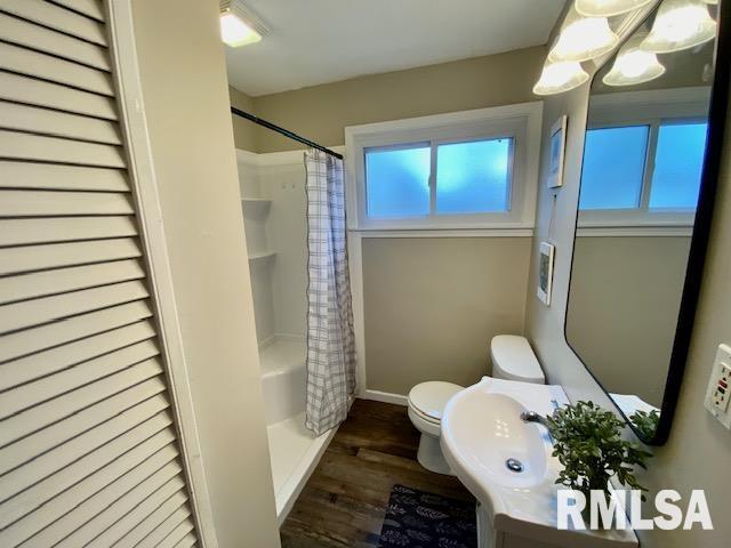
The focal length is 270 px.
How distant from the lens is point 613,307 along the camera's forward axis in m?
0.83

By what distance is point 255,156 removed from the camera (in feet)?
7.44

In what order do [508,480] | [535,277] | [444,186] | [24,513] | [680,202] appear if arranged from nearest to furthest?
1. [24,513]
2. [680,202]
3. [508,480]
4. [535,277]
5. [444,186]

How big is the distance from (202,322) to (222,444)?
15.1 inches

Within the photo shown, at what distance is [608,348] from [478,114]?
154cm

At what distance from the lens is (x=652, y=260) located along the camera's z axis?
2.22ft

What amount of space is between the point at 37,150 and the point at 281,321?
231cm

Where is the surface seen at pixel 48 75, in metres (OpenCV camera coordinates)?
(-0.50, -0.31, 0.43)

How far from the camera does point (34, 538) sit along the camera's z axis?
1.42 ft

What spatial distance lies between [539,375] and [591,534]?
2.58 feet

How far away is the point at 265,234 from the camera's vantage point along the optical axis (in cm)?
250

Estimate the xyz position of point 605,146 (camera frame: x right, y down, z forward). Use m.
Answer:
(0.80, -0.42, 0.91)

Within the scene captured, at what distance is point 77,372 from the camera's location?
48 centimetres

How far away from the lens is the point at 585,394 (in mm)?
990

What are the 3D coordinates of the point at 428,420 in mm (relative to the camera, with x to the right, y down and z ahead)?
(372, 860, 1602)

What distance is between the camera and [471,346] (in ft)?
6.63

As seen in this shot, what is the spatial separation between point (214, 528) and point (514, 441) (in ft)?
3.49

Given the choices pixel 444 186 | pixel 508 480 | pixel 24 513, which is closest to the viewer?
pixel 24 513

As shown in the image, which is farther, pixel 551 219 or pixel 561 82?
pixel 551 219

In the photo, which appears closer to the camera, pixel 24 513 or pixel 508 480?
pixel 24 513

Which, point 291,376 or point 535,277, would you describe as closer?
point 535,277

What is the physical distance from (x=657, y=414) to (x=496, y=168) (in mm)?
1645

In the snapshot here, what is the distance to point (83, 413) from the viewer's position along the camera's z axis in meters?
0.49
